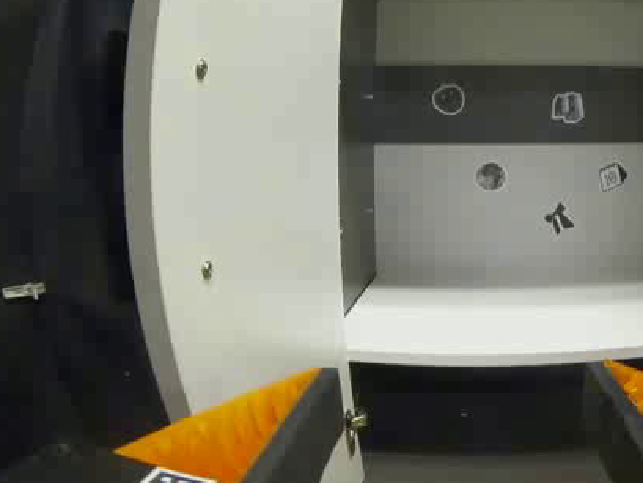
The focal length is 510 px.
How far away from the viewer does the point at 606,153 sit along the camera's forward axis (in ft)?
1.930

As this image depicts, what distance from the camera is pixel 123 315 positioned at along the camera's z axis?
1.048 meters

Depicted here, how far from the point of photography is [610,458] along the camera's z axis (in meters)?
0.110

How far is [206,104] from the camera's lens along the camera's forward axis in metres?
0.216

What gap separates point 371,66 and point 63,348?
0.927 m

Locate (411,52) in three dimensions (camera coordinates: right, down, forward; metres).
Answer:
(0.115, -0.290, 0.630)

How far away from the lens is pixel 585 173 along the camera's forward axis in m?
0.603

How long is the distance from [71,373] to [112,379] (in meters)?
0.102

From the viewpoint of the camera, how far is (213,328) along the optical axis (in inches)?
9.20

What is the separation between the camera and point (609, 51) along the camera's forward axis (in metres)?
0.551

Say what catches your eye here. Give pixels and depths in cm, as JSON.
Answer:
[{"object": "shoe cabinet", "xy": [557, 318], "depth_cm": 47.3}]

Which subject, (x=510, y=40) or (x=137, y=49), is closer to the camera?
(x=137, y=49)

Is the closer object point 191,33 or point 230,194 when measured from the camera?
point 191,33

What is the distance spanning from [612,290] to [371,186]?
0.344 m

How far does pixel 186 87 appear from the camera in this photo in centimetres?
19.8

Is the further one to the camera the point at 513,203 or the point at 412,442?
the point at 513,203

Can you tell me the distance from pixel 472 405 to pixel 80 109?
3.052 ft

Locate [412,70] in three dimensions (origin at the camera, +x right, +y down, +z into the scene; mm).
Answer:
(118, -262, 634)
